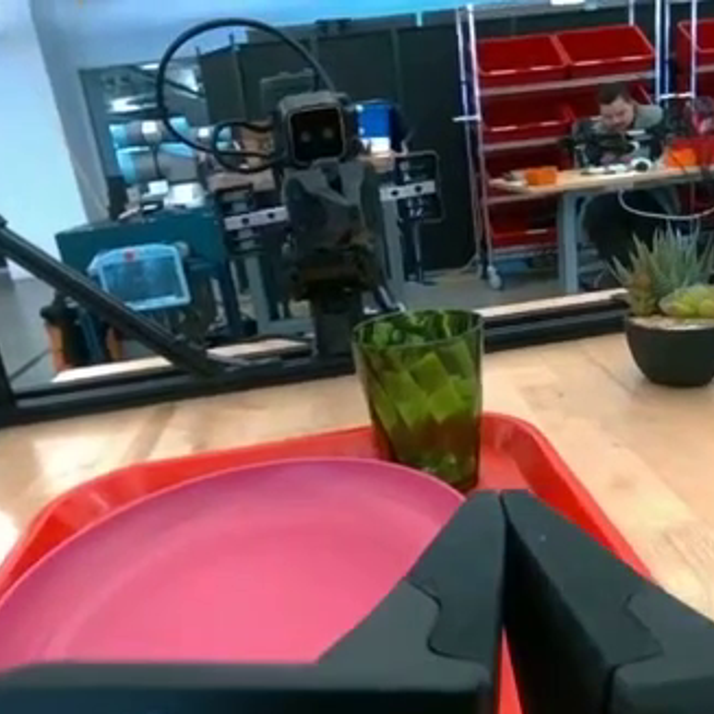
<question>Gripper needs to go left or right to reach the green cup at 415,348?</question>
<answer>left</answer>
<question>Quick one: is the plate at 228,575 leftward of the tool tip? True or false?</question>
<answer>true</answer>
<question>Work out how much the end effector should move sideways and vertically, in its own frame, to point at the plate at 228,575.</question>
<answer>12.4 cm left; 18.1 cm down</answer>
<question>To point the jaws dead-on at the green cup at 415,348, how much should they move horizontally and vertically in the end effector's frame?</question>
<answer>1.8 cm left; 6.8 cm down</answer>
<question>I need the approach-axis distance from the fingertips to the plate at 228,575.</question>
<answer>24.5 cm</answer>
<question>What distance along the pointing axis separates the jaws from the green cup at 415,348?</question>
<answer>31.8 cm</answer>
